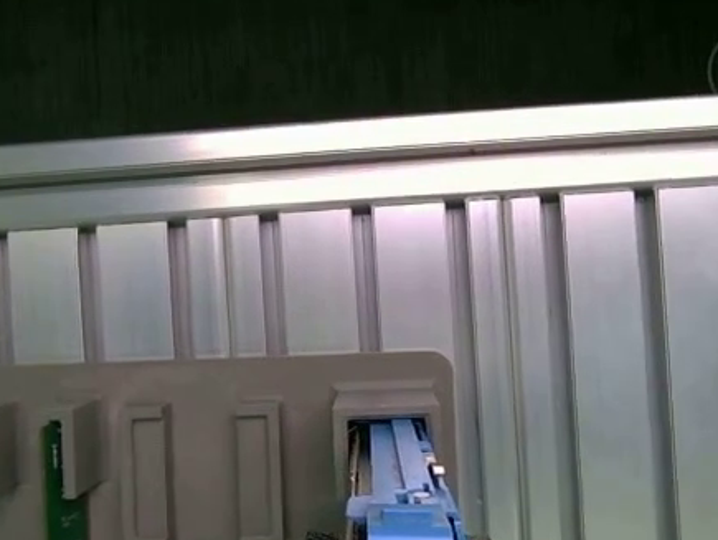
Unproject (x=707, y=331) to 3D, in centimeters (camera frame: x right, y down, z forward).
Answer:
(14.7, 2.6, 27.4)

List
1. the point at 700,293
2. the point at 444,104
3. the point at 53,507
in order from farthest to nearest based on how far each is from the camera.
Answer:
the point at 444,104 → the point at 700,293 → the point at 53,507

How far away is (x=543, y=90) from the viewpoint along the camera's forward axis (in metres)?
1.047

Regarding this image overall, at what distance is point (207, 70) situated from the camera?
1059 millimetres

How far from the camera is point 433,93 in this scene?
41.31 inches

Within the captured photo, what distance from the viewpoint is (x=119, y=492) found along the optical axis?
0.882 feet

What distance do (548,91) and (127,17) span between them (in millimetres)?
695

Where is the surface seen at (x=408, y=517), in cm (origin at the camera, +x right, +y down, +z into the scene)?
(1.0, 4.9, 12.9)

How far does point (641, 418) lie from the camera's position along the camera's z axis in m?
0.274

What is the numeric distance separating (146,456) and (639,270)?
0.219 metres

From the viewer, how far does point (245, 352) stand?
277 millimetres

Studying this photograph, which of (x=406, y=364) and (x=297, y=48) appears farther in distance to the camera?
(x=297, y=48)

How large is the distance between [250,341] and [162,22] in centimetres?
94.0

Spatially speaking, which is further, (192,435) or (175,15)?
(175,15)

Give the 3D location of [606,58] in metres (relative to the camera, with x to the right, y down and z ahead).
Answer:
(0.398, -0.339, 1.048)

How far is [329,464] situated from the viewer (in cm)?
26.6

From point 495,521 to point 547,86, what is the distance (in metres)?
0.903

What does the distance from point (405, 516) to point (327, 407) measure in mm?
141

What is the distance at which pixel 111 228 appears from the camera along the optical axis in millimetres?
279

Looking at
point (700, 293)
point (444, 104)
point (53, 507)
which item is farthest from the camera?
point (444, 104)

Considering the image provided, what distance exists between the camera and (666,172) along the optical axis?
10.78 inches

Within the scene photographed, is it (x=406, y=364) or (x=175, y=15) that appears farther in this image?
(x=175, y=15)

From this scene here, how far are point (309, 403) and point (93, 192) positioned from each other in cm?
12.9
